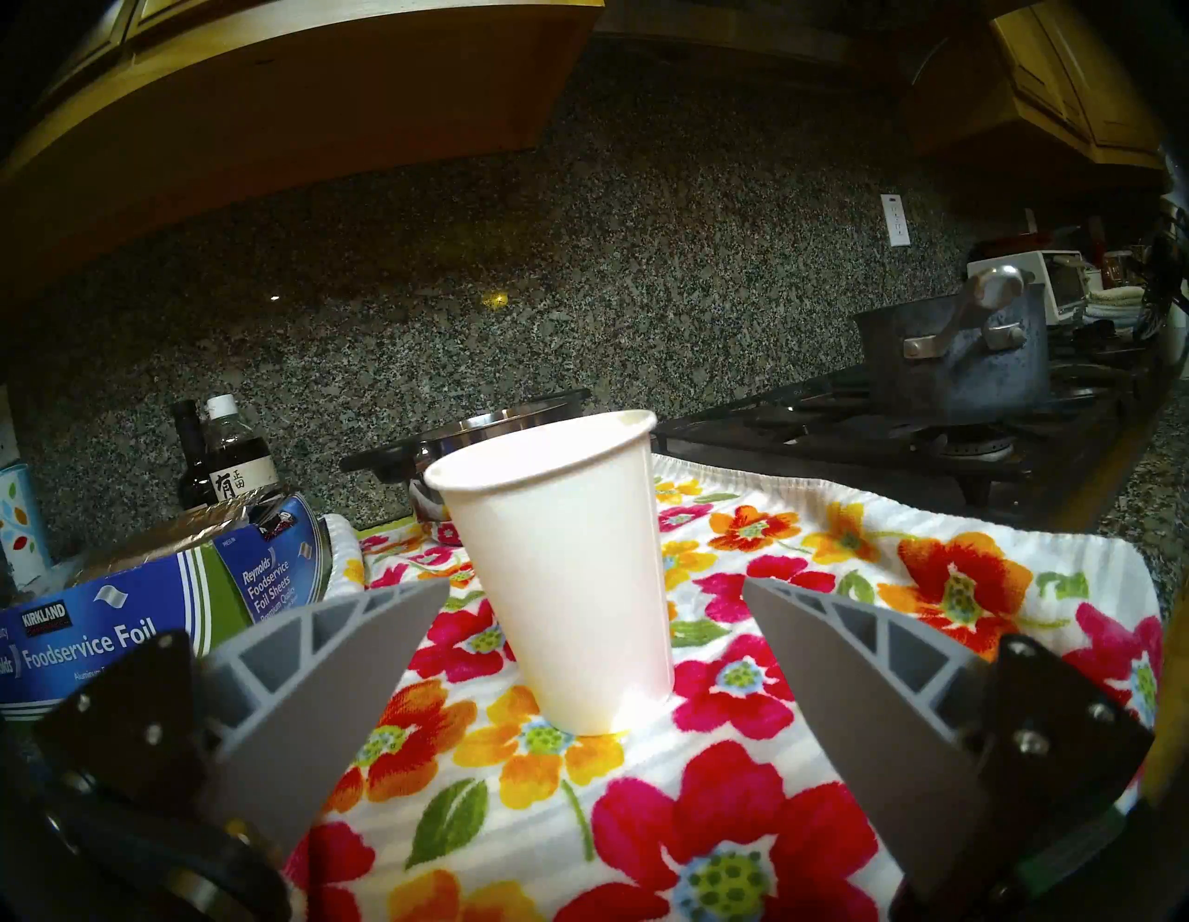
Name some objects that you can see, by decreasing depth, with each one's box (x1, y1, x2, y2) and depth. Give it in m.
white wall outlet: [881, 194, 911, 247]; 0.859 m
dark glass bottle: [171, 400, 216, 511]; 0.441 m
soy sauce bottle: [206, 394, 279, 501]; 0.432 m
dark metal pot: [340, 388, 591, 546]; 0.355 m
dark metal pot: [853, 267, 1049, 424]; 0.275 m
black gas stove: [654, 330, 1156, 528]; 0.225 m
floral cloth: [287, 457, 1162, 922]; 0.141 m
white paper cup: [425, 410, 673, 735]; 0.131 m

